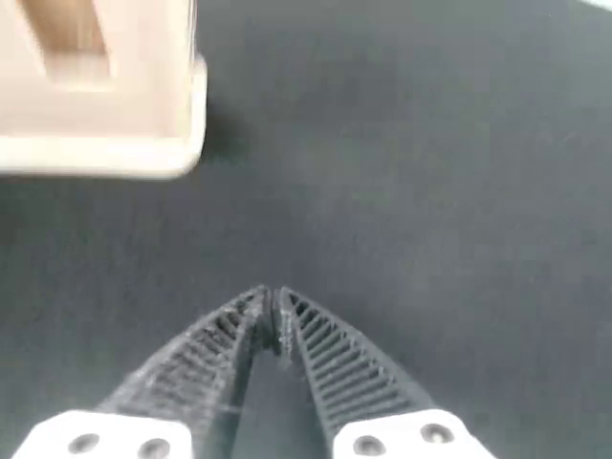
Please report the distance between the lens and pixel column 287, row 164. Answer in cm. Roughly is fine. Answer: 22 centimetres.
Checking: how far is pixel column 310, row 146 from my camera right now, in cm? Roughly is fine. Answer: 22 centimetres.
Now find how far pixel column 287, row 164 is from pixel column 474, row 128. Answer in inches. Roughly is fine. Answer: 4 inches.
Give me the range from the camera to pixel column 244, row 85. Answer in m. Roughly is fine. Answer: 0.23 metres.
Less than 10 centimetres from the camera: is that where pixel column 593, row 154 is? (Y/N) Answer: N.
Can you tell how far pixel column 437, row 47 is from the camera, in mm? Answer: 263 millimetres.
